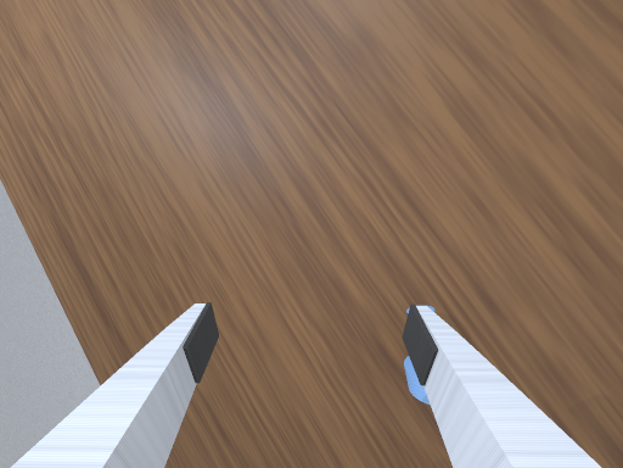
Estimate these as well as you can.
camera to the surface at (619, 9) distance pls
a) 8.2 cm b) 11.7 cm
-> b)
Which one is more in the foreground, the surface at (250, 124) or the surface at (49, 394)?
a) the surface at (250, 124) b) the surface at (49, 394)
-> a)
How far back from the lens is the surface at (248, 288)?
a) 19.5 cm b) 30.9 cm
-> a)
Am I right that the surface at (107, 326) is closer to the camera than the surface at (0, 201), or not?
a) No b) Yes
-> b)
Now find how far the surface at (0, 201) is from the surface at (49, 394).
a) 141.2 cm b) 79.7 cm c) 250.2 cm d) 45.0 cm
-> a)
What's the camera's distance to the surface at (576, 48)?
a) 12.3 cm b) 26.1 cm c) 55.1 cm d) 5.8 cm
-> a)
